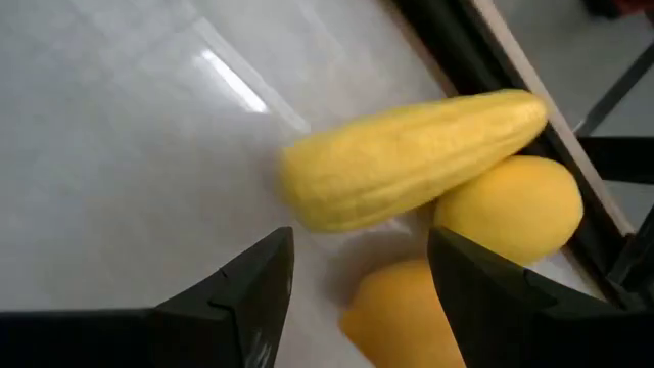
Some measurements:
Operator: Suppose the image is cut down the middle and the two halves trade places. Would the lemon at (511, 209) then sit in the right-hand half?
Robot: No.
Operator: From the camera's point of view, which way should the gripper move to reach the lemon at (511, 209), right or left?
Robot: Right.
